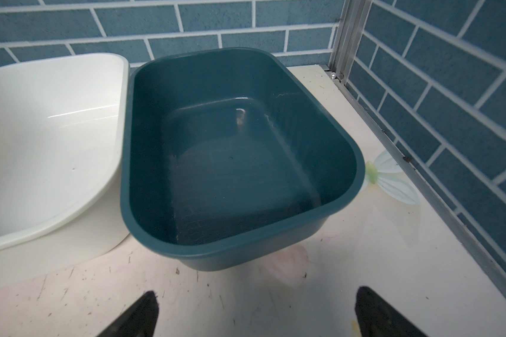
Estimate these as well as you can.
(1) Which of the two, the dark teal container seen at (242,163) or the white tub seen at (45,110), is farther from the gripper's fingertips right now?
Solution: white tub
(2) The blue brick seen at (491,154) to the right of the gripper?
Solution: Yep.
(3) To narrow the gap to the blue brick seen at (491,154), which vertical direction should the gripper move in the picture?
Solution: up
